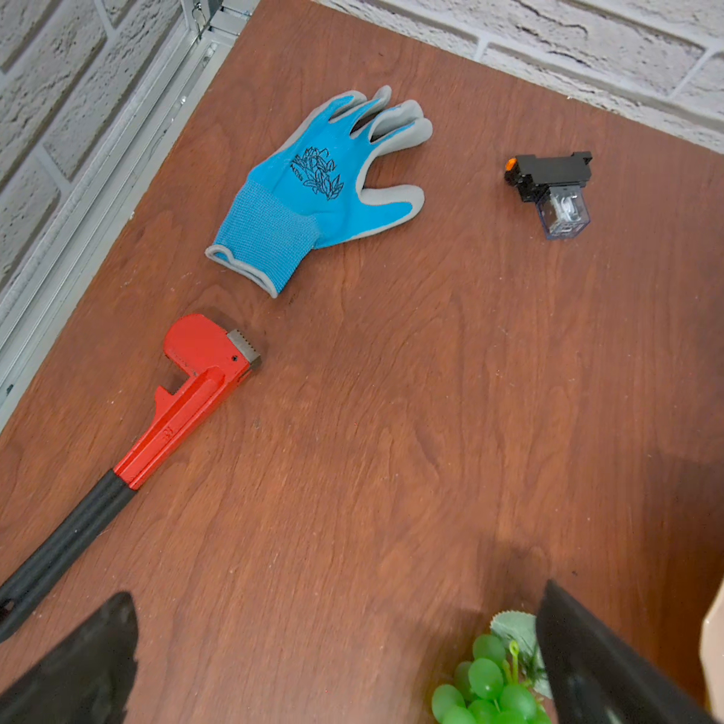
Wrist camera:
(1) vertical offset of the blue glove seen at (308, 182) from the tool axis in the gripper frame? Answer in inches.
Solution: 2.6in up
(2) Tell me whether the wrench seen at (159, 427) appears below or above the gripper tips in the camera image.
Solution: Above
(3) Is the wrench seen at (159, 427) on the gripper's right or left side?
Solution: Left
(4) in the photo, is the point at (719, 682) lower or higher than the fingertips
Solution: Lower
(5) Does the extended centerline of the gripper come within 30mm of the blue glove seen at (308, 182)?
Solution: No
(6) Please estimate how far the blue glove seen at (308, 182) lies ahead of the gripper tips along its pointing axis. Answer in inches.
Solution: 11.9in
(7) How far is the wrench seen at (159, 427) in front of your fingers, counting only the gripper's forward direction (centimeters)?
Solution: 16.1cm
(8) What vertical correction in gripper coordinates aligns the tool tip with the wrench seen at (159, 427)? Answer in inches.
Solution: 2.5in down
